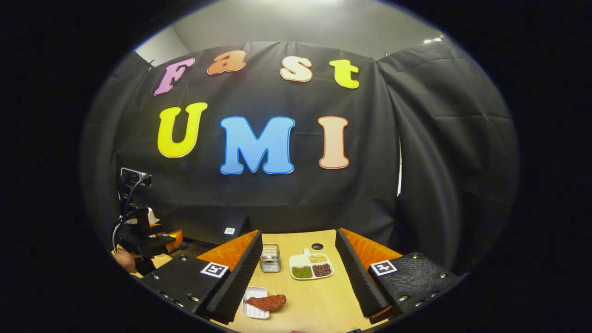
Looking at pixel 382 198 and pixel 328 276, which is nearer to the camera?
pixel 328 276

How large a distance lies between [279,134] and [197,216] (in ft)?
1.754

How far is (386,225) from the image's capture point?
67.5cm

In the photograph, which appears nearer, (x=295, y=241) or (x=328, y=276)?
(x=328, y=276)

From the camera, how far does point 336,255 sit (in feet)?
1.649

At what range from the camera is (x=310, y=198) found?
0.702 metres

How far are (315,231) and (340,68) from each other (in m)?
1.075

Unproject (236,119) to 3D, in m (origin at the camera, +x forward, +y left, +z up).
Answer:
(0.604, 0.278, 0.262)

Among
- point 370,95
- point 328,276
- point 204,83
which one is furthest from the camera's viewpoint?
point 370,95

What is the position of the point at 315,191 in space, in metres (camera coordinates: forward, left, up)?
(0.702, -0.089, -0.119)

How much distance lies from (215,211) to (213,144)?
1.109 feet

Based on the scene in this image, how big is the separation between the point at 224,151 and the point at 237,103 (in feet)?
0.877

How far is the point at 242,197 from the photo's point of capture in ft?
2.106

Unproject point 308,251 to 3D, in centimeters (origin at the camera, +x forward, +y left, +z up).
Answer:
(52.6, -4.7, -38.2)

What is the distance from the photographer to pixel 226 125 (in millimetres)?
597

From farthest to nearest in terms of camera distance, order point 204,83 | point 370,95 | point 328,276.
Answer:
point 370,95
point 204,83
point 328,276

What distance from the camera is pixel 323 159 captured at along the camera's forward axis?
0.693 m

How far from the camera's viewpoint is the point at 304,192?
69.4cm

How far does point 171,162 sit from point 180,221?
1.180 feet

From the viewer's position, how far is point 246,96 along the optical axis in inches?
23.58

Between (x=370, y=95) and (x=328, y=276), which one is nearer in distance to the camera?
(x=328, y=276)

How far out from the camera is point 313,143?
67.9cm

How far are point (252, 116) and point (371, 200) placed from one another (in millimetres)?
767
